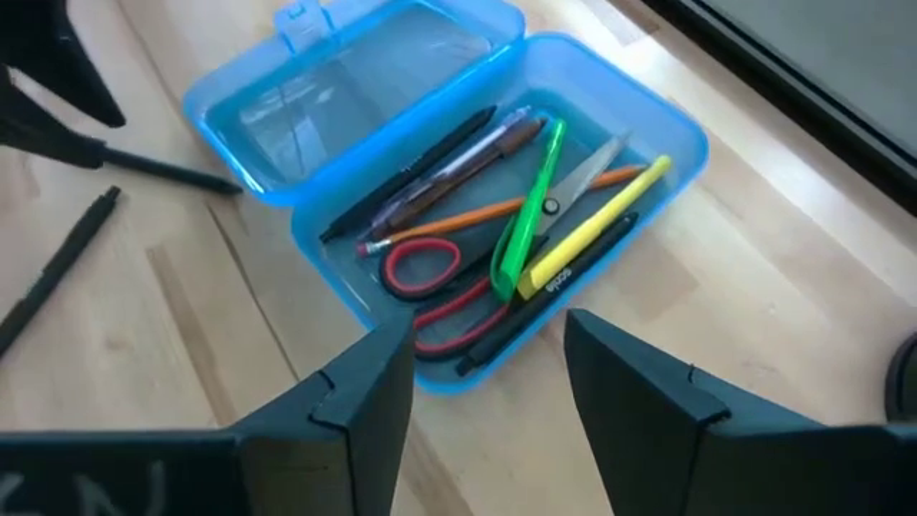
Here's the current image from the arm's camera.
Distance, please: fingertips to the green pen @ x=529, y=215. It measures 16.2 centimetres.
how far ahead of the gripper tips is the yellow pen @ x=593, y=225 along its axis Around 15.5 centimetres forward.
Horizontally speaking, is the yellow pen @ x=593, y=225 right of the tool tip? yes
